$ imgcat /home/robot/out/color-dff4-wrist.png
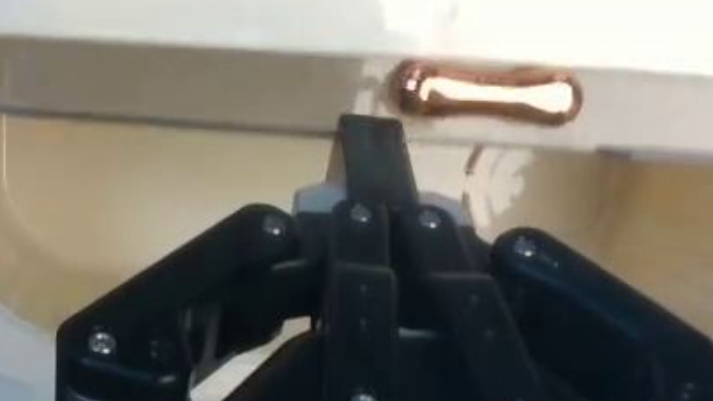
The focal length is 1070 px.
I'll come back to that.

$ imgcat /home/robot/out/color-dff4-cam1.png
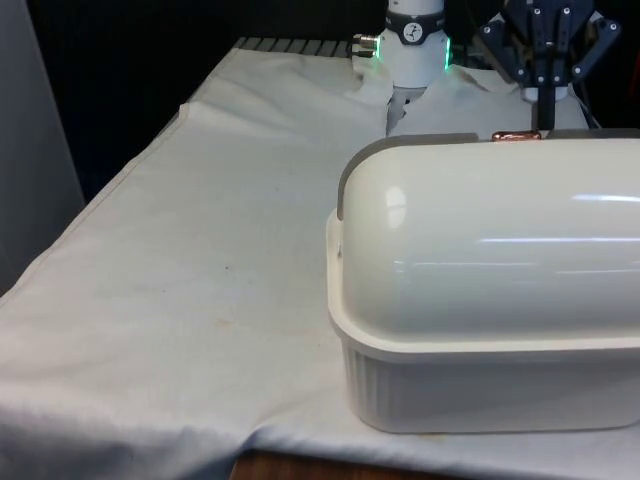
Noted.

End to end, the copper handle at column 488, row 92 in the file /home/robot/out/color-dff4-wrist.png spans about 2 inches.
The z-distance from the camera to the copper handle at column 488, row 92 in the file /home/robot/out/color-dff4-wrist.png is 10 inches.
